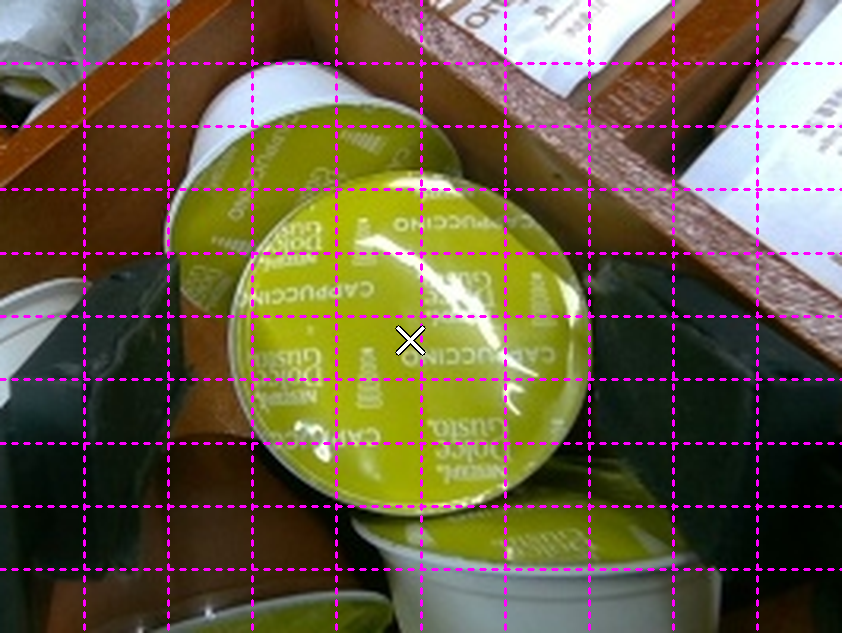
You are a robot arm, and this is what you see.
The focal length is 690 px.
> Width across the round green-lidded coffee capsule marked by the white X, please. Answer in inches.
1.8 inches
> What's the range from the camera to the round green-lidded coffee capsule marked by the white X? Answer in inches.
3.9 inches
